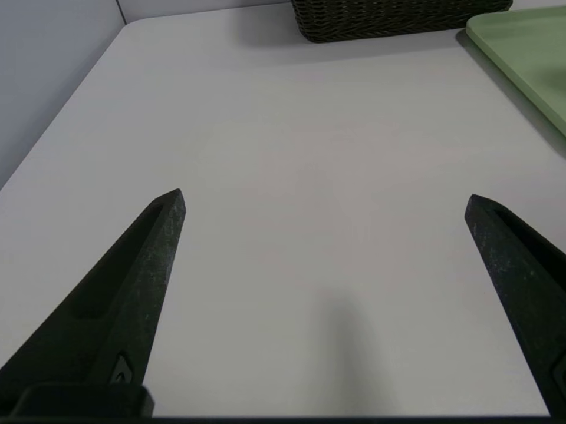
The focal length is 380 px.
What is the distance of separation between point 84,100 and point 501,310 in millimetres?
417

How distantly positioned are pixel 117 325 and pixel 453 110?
31.2 centimetres

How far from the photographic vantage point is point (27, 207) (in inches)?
11.27

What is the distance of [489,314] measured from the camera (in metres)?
0.18

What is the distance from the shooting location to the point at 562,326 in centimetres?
7.7

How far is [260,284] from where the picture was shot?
212 mm

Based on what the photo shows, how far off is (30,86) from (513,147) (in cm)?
42.5

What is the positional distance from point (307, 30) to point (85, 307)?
1.375 feet

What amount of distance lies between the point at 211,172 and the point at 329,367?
17.1 centimetres

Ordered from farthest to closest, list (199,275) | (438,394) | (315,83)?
(315,83) → (199,275) → (438,394)

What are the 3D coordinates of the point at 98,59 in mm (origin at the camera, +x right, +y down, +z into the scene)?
(-236, -196, 493)

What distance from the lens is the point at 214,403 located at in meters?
0.17

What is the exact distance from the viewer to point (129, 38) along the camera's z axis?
518mm

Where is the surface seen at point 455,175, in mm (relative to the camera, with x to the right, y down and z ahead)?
(118, -25, 256)

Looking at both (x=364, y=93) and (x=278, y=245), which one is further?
(x=364, y=93)

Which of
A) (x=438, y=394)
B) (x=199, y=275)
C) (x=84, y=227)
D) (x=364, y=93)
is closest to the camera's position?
(x=438, y=394)

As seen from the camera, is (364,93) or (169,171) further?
(364,93)

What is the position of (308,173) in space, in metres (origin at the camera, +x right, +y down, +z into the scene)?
(0.018, -0.028, 0.276)

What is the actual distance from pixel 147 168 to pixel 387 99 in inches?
8.34

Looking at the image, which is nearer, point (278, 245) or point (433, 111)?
point (278, 245)

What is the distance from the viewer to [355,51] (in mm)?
412

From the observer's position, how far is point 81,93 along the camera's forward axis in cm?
41.3

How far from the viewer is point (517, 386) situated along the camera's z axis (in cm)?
15.9
